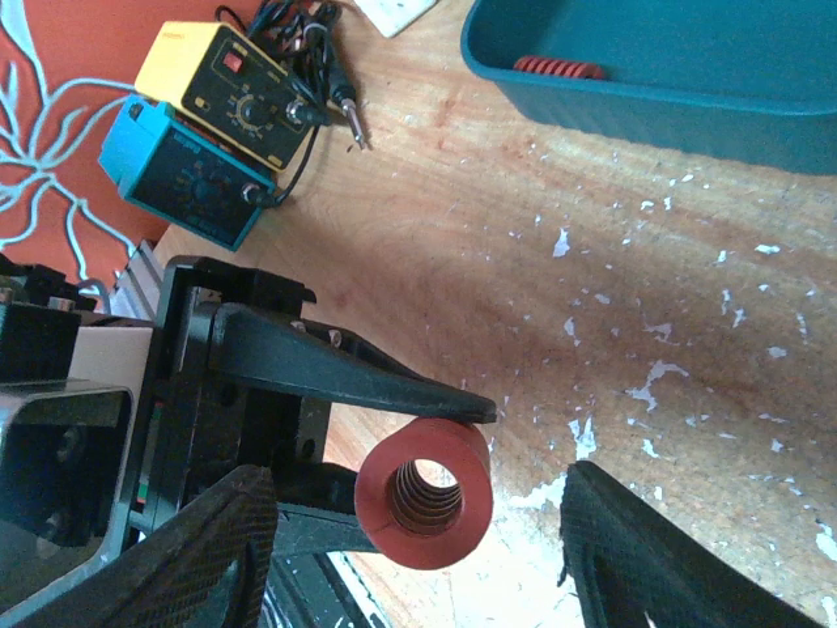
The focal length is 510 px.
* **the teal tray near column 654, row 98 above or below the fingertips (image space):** above
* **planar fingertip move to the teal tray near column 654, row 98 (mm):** right 101 / up 56
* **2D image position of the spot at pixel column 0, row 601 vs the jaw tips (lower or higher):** lower
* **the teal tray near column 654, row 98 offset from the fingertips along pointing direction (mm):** 169
